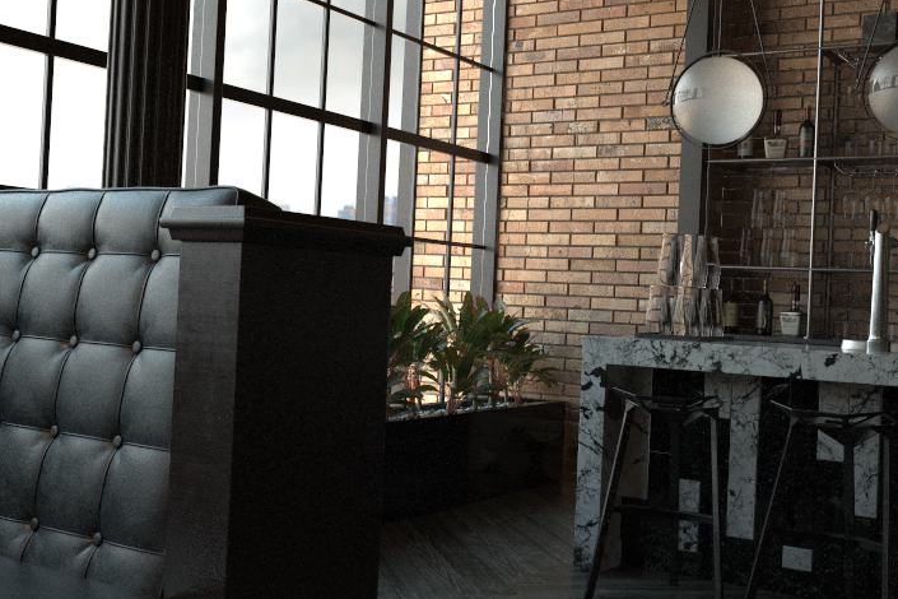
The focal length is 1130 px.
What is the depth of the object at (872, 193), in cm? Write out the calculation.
Edge pixels: (878, 170), (866, 217)
Actual size: about 24.8 cm
Apparent size = sqrt((878 - 866)^2 + (217 - 170)^2) = 49 px
Depth = focal length * actual size / apparent size = 1130 * 24.8 / 49 = 571.9 cm
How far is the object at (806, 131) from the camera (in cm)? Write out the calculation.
Edge pixels: (807, 106), (806, 157)
Actual size: about 27.2 cm
Apparent size = sqrt((807 - 806)^2 + (157 - 106)^2) = 51 px
Depth = focal length * actual size / apparent size = 1130 * 27.2 / 51 = 602.7 cm
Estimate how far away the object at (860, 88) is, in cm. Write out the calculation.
Edge pixels: (866, 65), (867, 118)
Actual size: about 27.6 cm
Apparent size = sqrt((867 - 866)^2 + (118 - 65)^2) = 53 px
Depth = focal length * actual size / apparent size = 1130 * 27.6 / 53 = 588.5 cm
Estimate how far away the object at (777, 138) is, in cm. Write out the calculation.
Edge pixels: (776, 110), (776, 159)
Actual size: about 26.3 cm
Apparent size = 159 - 110 = 49 px
Depth = focal length * actual size / apparent size = 1130 * 26.3 / 49 = 606.5 cm
